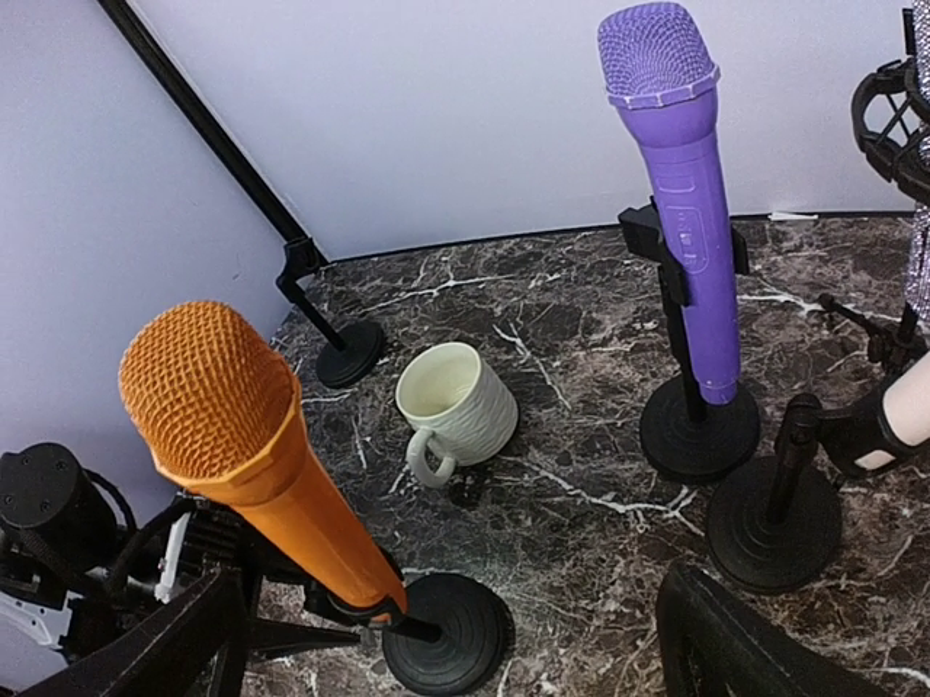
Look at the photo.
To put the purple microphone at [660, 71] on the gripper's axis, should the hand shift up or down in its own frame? Move the gripper up.
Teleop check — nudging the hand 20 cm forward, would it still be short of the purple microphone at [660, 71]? No
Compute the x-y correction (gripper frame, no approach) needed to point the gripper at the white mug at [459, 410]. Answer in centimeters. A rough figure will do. The gripper should go 1 cm to the right and 15 cm down.
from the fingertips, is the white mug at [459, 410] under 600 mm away Yes
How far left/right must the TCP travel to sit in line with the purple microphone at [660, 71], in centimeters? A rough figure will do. 8 cm to the right.
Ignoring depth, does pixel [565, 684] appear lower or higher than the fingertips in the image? Pixel [565, 684] is lower in the image.
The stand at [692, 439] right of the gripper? Yes
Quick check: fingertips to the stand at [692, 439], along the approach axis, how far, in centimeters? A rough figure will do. Estimated 25 cm.
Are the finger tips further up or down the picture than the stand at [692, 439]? The finger tips are further down in the picture.
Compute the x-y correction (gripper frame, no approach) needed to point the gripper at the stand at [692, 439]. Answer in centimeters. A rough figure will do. To center the stand at [692, 439] on the tool axis, the gripper moves 20 cm to the right and 14 cm down.
